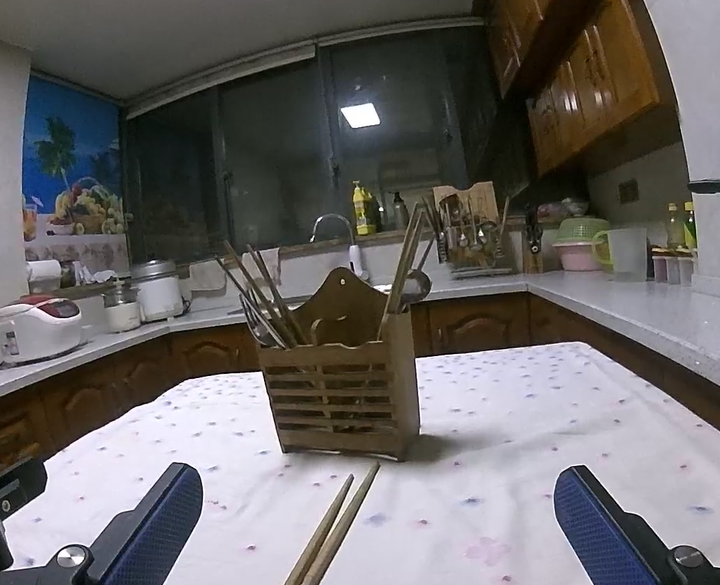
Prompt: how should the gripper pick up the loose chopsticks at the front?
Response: Close the jaws across both sticks near the middle, with light force so they don't roll or splay apart.

Prompt: what is distance of the slatted brown wooden utensil holder located at [342, 398] to the camera
Answer in cm. Roughly is fine.
Response: 39

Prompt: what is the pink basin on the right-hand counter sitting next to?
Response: It's next to a clear pitcher with a yellow-green handle.

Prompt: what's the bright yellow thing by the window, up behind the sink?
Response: It's a yellow bottle, likely dish soap or cleaner.

